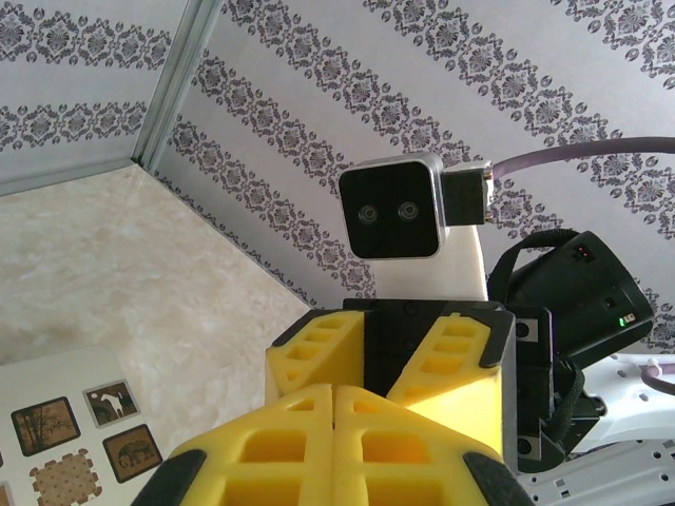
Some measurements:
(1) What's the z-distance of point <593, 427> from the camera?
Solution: Close to 26.7 cm.
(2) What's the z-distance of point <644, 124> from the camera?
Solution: Close to 54.1 cm.
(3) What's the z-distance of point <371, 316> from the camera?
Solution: Close to 17.6 cm.
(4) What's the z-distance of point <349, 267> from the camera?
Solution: Close to 77.2 cm.
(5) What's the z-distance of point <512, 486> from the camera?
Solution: Close to 5.5 cm.
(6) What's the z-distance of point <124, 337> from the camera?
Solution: Close to 51.2 cm.
